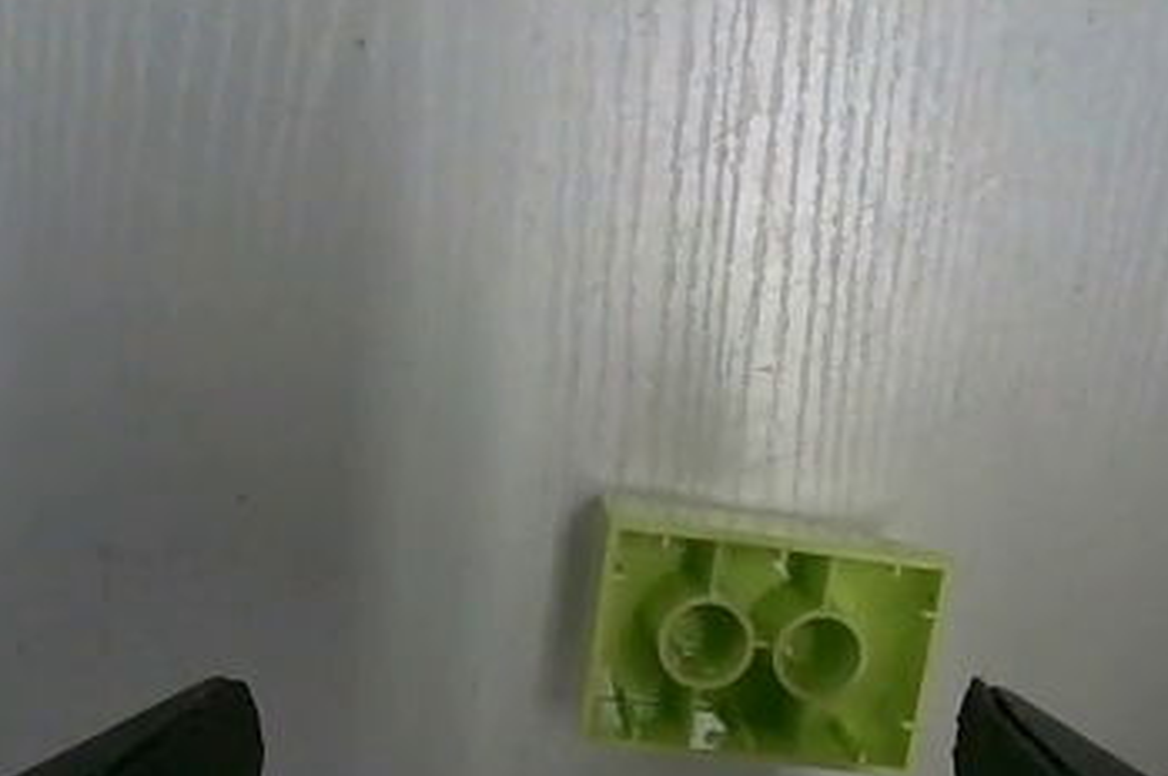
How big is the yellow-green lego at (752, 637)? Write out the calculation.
True size ~ 4.6 cm
Endpoints: (598, 617), (929, 662)
Size in pixels = sqrt((929 - 598)**2 + (662 - 617)**2) = 334 px
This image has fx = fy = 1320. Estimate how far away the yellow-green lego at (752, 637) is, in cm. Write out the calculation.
Distance = focal length * true size / size in pixels = 1320 * 4.6 / 334 = 18.2 cm
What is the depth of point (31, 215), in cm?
17.6
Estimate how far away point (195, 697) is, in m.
0.14
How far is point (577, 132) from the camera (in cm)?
18.1
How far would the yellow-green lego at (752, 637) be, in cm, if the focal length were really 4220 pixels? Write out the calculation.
Distance = focal length * true size / size in pixels = 4220 * 4.6 / 334 = 58.1 cm
